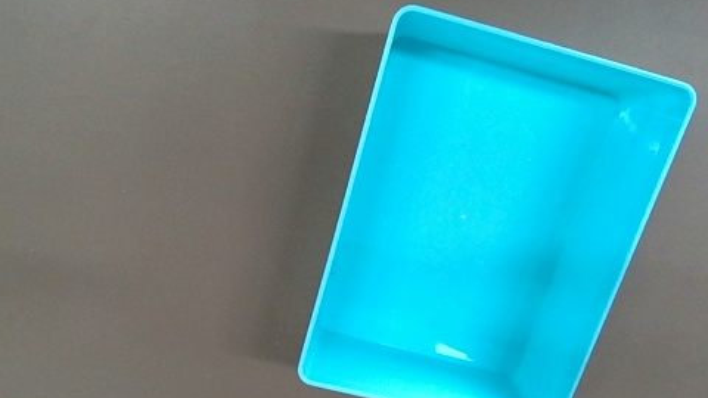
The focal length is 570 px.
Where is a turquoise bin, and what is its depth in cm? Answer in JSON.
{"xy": [360, 213], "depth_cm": 55.9}
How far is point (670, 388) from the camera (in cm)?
60.5
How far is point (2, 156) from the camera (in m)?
0.55
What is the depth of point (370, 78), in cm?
52.3
